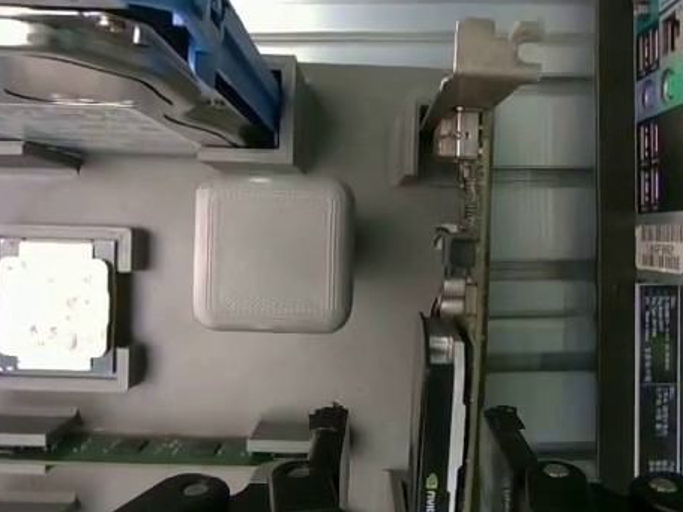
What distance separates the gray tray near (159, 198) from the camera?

approx. 25.1cm

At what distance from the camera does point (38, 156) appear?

approx. 22.1cm

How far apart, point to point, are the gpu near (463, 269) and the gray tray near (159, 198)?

approx. 13.7cm

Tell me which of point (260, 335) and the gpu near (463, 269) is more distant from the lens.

point (260, 335)

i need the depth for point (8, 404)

approx. 25.4cm

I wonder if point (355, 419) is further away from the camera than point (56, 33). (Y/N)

Y

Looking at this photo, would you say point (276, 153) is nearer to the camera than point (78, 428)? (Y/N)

Y

